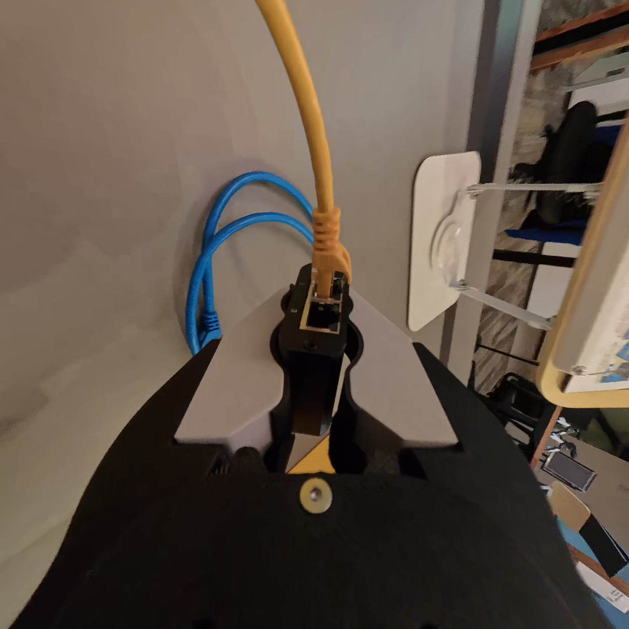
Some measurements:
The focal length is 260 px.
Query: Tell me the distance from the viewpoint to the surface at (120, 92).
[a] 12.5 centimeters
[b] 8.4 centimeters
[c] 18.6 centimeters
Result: a
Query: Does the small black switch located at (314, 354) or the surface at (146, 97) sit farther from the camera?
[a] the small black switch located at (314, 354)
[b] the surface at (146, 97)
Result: b
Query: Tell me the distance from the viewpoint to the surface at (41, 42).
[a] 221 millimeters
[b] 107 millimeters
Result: b
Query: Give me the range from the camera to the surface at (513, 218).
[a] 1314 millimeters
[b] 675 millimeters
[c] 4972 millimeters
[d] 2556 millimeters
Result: d
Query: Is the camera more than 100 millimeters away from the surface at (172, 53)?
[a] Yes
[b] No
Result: a
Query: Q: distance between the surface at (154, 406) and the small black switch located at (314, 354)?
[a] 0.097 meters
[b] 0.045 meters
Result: b
